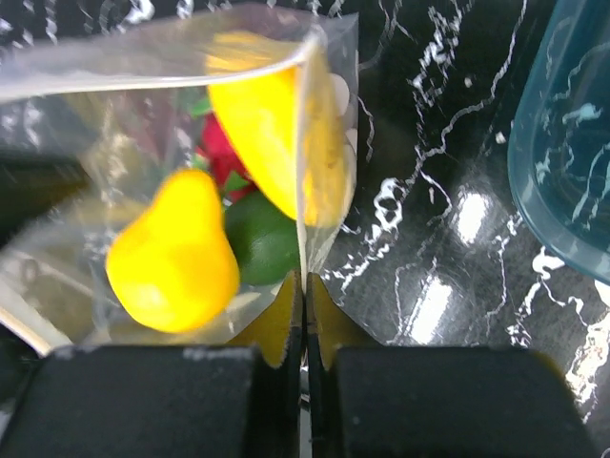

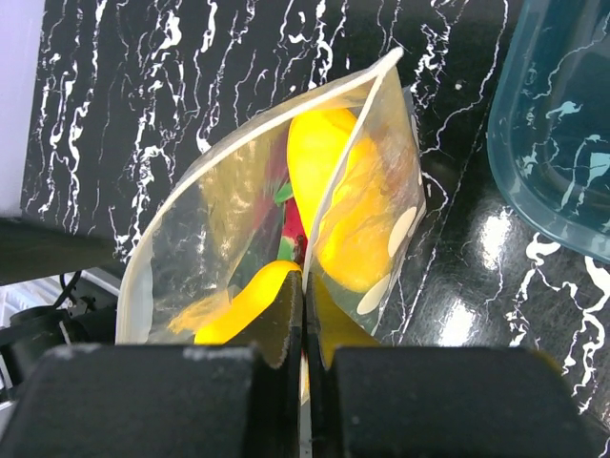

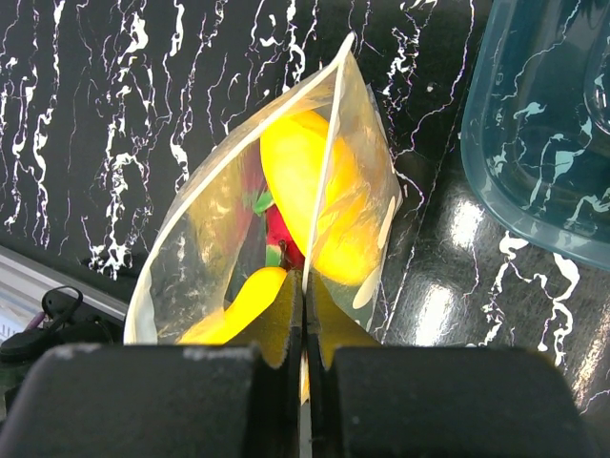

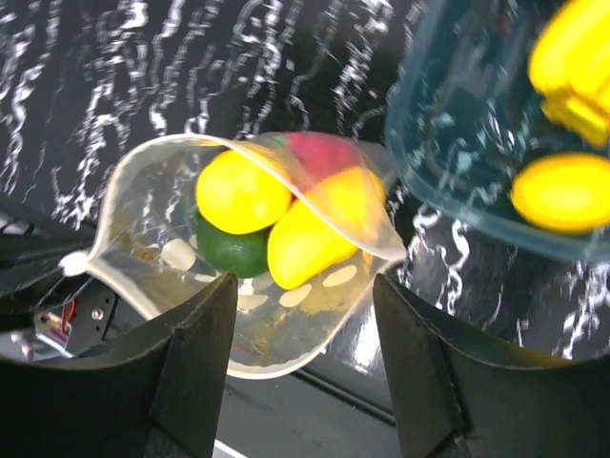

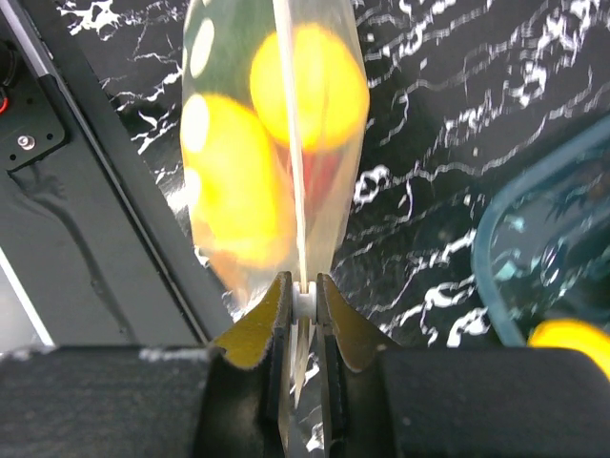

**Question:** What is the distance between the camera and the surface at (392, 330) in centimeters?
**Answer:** 36.3 centimeters

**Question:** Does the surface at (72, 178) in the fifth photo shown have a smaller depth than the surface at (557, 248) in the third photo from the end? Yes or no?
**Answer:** no

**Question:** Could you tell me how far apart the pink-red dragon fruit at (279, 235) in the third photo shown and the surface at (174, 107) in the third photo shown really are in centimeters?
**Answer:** 23.2 centimeters

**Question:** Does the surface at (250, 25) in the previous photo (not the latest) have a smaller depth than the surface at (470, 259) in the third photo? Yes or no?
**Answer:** no

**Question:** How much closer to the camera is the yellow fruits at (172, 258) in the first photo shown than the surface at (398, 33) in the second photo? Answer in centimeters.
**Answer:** 13.8 centimeters

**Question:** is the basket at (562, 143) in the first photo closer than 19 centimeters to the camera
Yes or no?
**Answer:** no

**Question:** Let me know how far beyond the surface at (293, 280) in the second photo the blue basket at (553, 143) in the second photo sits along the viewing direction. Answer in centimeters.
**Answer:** 15.4 centimeters

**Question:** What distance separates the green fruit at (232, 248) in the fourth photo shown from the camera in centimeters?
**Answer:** 31.8 centimeters

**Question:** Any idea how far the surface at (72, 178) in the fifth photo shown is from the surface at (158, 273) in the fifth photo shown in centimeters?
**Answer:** 12.6 centimeters

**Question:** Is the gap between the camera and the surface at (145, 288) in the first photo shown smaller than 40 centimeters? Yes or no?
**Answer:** yes

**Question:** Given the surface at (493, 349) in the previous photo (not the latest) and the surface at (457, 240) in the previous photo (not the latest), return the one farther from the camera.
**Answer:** the surface at (457, 240) in the previous photo (not the latest)

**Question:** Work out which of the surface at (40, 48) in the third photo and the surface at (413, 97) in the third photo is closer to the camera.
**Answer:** the surface at (413, 97) in the third photo

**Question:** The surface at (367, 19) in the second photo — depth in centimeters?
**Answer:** 33.8 centimeters

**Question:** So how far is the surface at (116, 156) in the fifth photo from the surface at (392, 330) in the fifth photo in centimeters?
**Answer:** 32.1 centimeters

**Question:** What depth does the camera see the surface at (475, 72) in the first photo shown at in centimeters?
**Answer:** 28.0 centimeters

